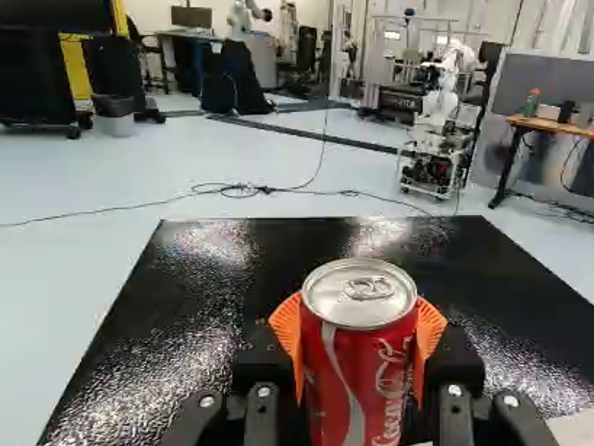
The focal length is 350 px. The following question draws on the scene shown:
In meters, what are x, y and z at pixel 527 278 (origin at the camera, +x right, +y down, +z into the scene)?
(0.271, 0.065, 0.367)

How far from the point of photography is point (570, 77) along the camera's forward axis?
8.409 ft

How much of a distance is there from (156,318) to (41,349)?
1.245m

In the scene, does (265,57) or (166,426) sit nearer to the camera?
(166,426)

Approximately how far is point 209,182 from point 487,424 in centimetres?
289.2

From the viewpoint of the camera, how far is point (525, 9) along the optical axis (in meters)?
6.364

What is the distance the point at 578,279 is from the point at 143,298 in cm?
233.8

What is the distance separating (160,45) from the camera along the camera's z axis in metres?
6.866

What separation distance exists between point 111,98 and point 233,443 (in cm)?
442.4

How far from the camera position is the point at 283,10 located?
7847 mm

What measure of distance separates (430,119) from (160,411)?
286.5 centimetres

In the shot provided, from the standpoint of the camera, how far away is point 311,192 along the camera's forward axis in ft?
9.193

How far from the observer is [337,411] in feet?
0.554

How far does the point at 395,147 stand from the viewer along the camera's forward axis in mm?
4441

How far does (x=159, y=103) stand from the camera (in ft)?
19.478

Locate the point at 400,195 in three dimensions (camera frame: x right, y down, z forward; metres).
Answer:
(0.874, -0.230, 2.871)

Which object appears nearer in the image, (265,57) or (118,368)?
(118,368)

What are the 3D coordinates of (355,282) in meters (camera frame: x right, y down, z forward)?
(0.030, 0.031, 0.173)

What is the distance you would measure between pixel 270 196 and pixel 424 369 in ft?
8.405

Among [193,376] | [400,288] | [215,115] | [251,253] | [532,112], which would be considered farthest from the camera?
[215,115]

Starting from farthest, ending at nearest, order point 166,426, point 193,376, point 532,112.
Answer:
point 532,112, point 193,376, point 166,426

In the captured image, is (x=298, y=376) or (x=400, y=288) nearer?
(x=298, y=376)

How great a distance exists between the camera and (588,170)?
8.769 ft
